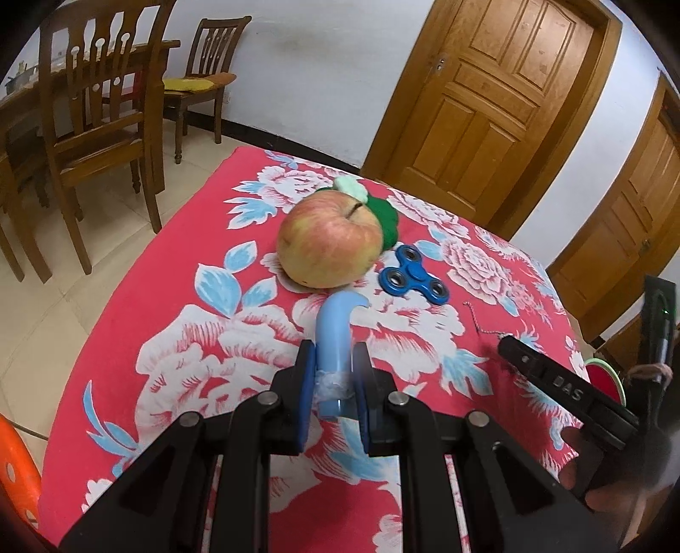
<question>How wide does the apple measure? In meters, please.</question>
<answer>approximately 0.06 m</answer>
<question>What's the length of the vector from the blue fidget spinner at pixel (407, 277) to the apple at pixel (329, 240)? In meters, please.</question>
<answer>approximately 0.10 m</answer>
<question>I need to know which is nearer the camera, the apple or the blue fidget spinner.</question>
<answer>the apple</answer>
